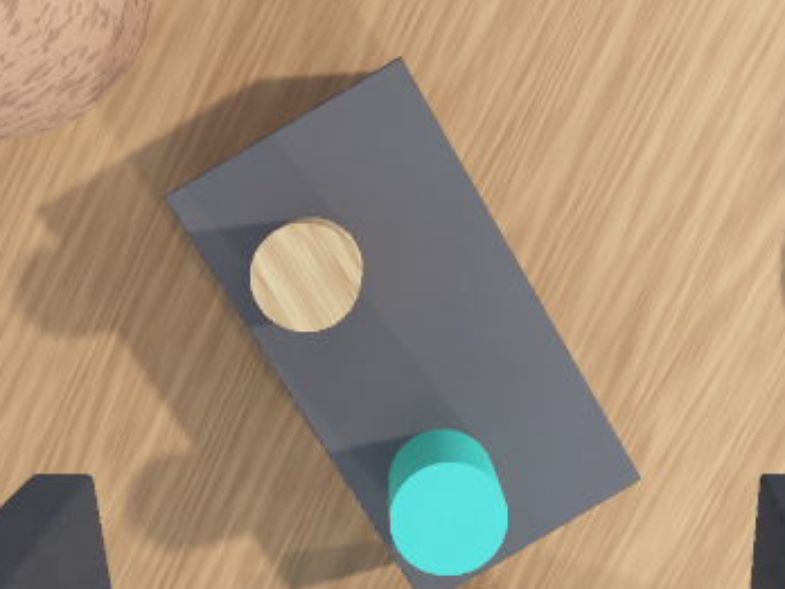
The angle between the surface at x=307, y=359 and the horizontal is 0 degrees.
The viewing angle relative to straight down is 7 degrees.
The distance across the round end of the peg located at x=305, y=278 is 20 mm.
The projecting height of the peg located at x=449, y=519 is 26 mm.
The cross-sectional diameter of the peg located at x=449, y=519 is 22 mm.
